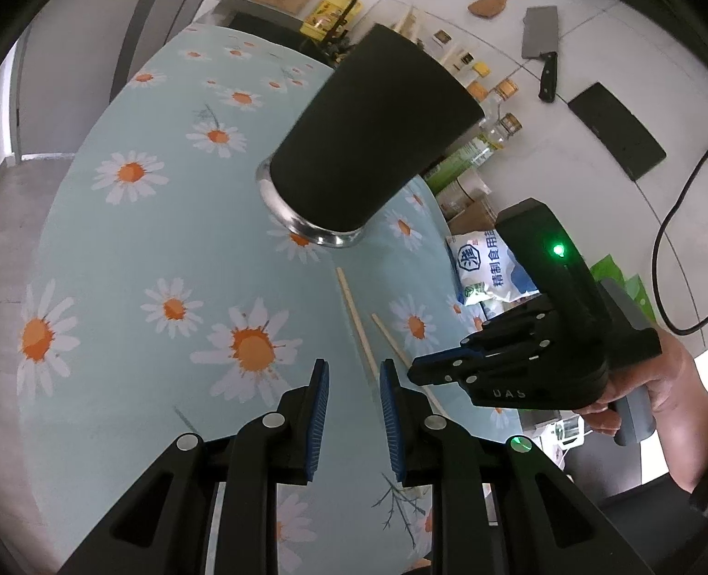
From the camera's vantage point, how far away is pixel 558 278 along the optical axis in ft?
0.344

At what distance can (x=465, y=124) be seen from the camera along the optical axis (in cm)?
15.9

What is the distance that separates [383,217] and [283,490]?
28.0cm

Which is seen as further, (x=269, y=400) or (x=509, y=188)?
(x=509, y=188)

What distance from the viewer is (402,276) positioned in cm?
28.3

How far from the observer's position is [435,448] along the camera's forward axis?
0.224 feet

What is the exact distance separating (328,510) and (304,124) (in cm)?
25.6

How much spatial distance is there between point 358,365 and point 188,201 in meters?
0.170

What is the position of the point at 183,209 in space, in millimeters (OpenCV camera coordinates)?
(-118, -55, 166)

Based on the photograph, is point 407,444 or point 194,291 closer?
point 407,444

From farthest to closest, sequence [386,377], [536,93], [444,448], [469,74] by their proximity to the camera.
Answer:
1. [469,74]
2. [536,93]
3. [386,377]
4. [444,448]

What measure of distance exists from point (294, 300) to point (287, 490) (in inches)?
4.81

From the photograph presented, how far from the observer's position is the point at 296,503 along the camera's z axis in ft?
0.396

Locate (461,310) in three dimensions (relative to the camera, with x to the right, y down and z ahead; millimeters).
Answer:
(131, 28, 328)

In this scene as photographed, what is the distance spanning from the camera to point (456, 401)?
24.3 cm

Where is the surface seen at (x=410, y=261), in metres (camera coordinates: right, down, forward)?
(0.062, -0.029, 0.306)

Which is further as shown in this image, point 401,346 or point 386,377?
point 401,346

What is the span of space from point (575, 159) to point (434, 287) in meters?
0.322

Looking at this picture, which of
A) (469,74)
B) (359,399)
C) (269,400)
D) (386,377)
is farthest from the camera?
(469,74)

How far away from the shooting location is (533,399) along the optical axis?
117 millimetres

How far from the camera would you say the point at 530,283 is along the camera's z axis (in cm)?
31.9

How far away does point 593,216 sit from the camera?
0.960ft

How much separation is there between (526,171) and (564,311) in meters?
0.382
